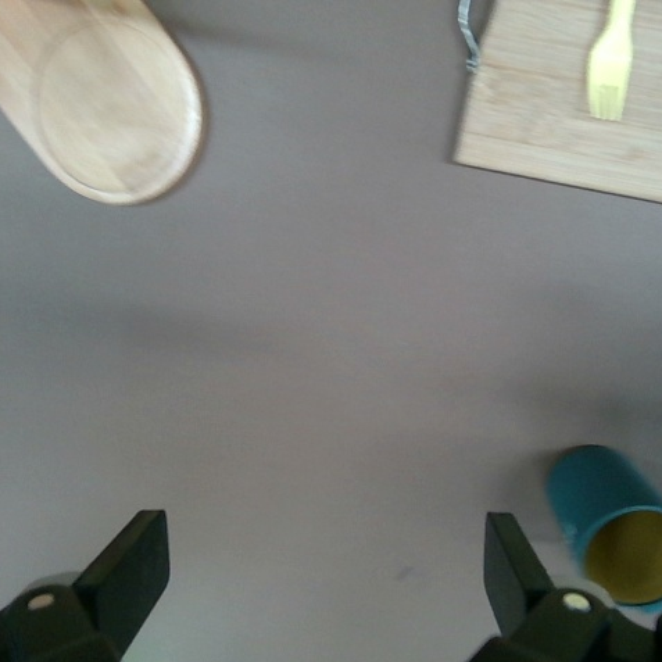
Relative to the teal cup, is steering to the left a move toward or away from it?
away from
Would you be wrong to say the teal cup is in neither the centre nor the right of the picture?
yes
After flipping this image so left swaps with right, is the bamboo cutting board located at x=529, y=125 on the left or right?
left
